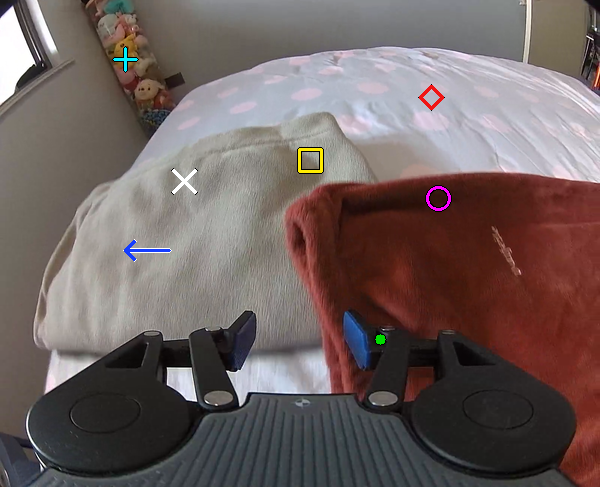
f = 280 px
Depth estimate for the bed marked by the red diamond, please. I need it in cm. about 49.1 centimetres
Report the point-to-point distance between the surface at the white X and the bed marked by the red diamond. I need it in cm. about 51.9 centimetres
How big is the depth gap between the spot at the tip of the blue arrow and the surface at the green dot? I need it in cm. about 18.6 centimetres
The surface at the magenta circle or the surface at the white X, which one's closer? the surface at the magenta circle
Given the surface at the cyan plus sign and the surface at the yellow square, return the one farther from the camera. the surface at the cyan plus sign
